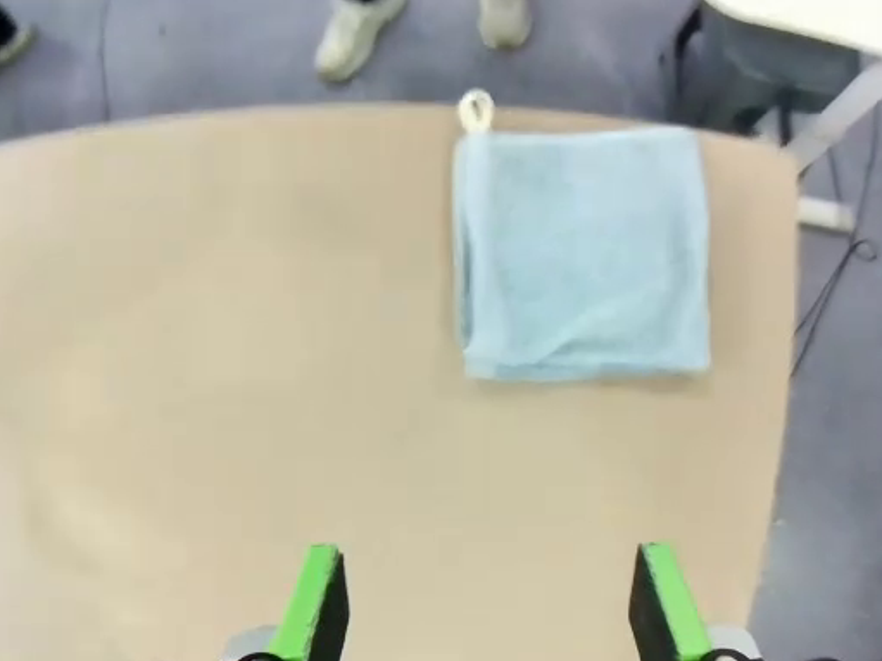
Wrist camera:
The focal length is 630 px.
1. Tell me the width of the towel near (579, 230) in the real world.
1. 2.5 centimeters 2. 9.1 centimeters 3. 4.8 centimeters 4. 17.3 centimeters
4
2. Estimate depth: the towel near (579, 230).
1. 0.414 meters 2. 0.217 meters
1
